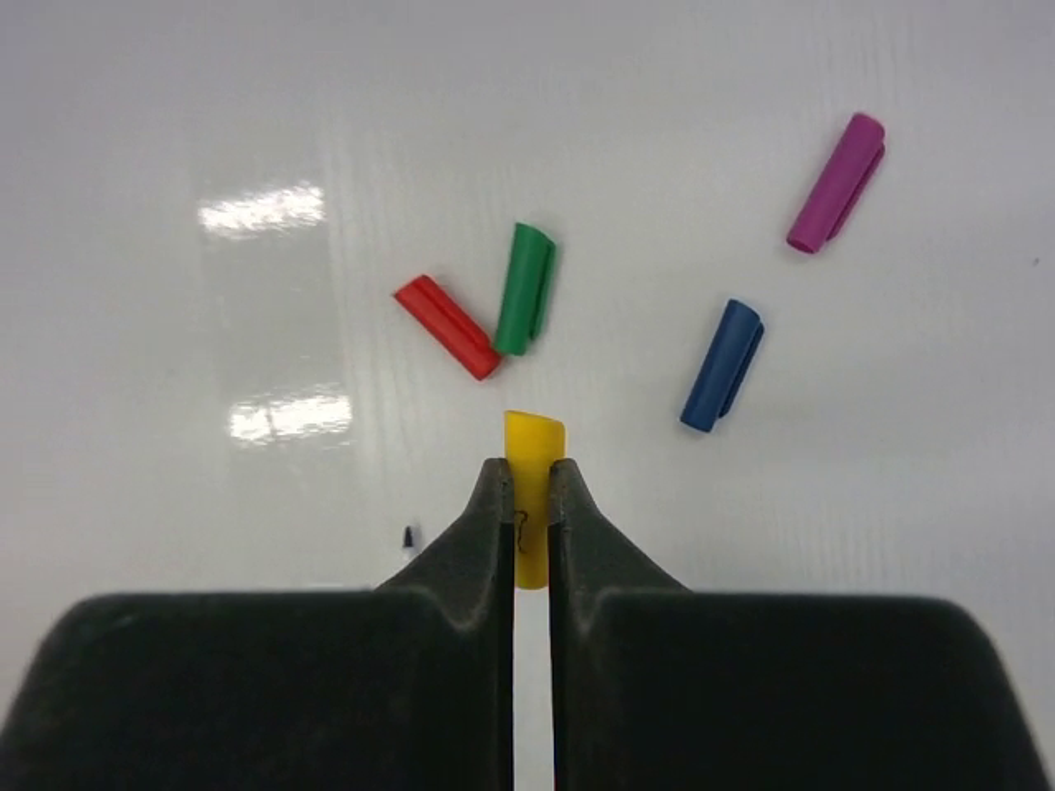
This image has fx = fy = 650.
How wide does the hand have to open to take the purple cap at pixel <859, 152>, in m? approximately 0.013 metres
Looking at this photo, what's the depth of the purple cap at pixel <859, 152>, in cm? approximately 19.3 centimetres
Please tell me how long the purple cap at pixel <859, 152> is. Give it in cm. approximately 4.3 centimetres
